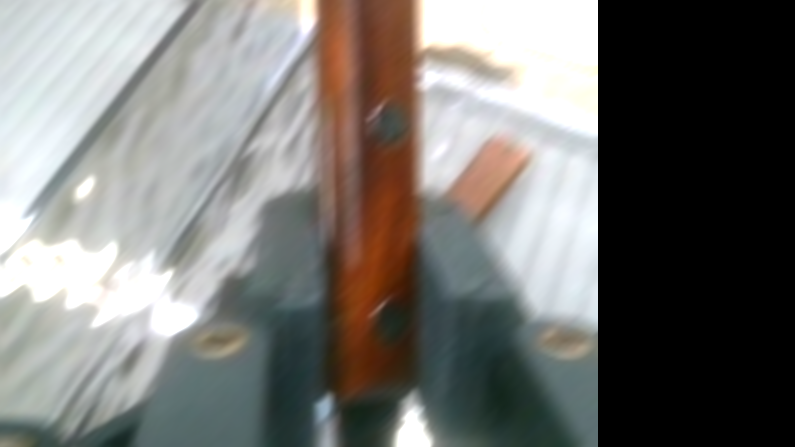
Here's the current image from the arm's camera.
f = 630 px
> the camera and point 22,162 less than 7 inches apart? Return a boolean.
false
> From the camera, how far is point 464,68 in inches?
around 9.8 inches
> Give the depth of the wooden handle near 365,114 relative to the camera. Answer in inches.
around 3.2 inches
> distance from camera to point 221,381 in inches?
around 2.4 inches
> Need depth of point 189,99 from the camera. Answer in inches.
around 7.5 inches
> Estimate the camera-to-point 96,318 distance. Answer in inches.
around 7.5 inches
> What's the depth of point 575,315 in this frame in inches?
around 8.2 inches
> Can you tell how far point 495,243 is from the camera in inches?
around 8.7 inches
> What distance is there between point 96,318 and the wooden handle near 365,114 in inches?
around 5.3 inches
